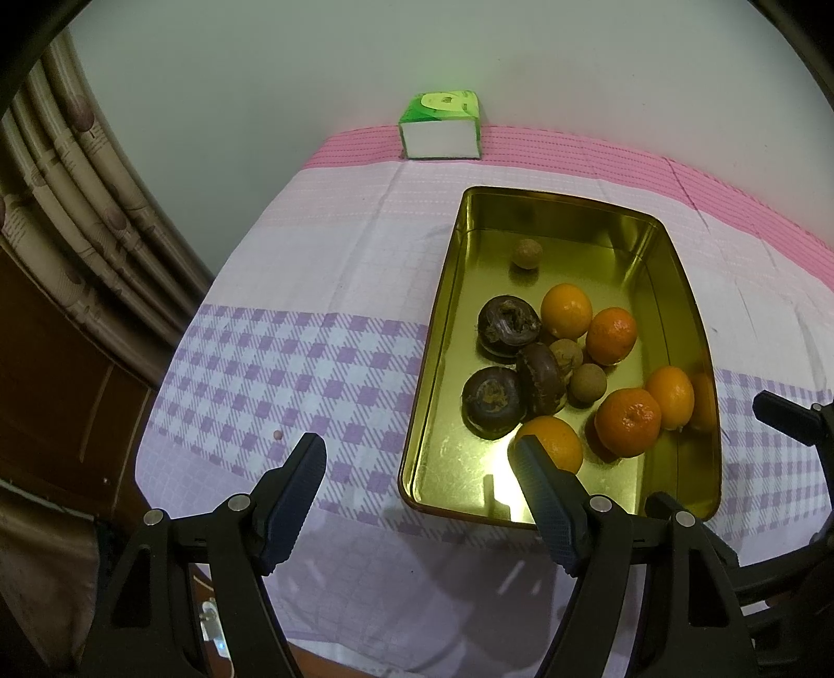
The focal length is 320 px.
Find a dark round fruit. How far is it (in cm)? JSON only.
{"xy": [493, 406], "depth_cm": 16.8}
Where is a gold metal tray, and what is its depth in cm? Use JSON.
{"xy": [618, 253], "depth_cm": 23.7}
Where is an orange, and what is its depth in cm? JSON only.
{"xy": [626, 420], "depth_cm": 14.3}
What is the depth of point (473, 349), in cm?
21.1
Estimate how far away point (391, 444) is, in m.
0.19
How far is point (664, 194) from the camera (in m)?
0.28
